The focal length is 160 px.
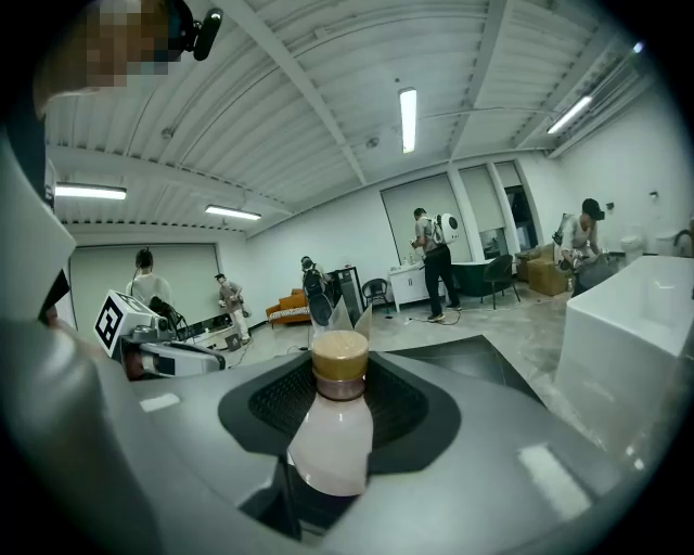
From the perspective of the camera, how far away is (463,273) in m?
2.520

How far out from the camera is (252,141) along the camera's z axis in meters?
1.513

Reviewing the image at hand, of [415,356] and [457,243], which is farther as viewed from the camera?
[457,243]

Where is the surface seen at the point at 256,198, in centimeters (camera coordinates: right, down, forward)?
(-171.7, -144.1, 272.9)

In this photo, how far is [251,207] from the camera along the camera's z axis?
126.33 inches

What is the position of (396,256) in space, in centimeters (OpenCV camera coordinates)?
(106.1, -39.0, 341.6)

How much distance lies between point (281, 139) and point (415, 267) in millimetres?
2842

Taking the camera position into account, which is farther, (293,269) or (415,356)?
(293,269)

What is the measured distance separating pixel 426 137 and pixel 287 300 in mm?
4594

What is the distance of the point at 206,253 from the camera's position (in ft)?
11.185

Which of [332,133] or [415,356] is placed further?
[332,133]

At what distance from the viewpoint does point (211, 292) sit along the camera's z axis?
3.447 metres

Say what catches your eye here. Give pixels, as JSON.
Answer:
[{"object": "bottle", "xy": [331, 433]}]

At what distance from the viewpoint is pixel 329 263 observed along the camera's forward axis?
384.3 centimetres

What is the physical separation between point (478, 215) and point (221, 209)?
4.918m

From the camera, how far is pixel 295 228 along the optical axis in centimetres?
402.5

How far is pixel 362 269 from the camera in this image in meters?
3.633

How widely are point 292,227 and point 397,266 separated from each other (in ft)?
9.148
